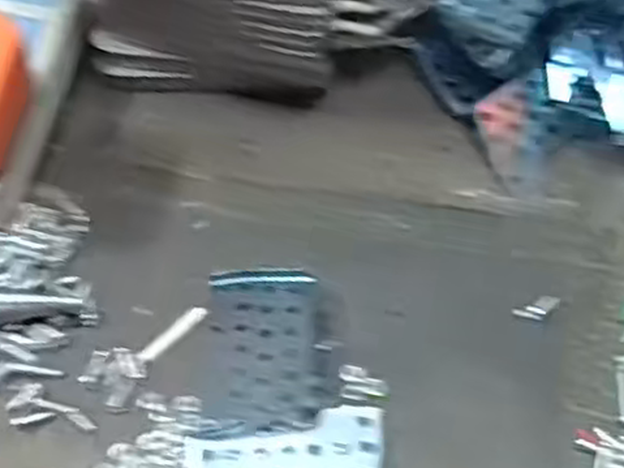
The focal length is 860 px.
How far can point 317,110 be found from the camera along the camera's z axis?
419mm

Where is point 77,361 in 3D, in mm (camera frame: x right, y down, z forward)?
(-93, 51, 345)

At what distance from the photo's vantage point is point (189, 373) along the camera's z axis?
1.128ft

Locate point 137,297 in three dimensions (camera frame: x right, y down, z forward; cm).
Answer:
(-7.2, 2.7, 36.0)

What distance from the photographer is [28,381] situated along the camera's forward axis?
341 mm

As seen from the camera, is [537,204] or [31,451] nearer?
[31,451]

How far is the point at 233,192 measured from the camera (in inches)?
15.40

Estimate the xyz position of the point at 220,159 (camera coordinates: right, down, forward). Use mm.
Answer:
(-42, -34, 401)

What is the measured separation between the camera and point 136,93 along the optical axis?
16.49 inches

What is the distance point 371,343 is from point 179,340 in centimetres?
7.8

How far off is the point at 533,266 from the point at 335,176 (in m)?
0.10

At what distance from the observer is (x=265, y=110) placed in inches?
16.44

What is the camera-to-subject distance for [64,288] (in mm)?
358

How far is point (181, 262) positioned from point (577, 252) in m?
0.17

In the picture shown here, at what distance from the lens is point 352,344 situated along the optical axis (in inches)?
13.78

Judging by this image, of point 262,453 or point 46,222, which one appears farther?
point 46,222

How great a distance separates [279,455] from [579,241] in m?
0.16

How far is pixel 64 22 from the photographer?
1.279 feet

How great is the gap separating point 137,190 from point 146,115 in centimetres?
4.3

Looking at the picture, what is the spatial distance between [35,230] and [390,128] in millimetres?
166

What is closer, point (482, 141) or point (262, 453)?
point (262, 453)
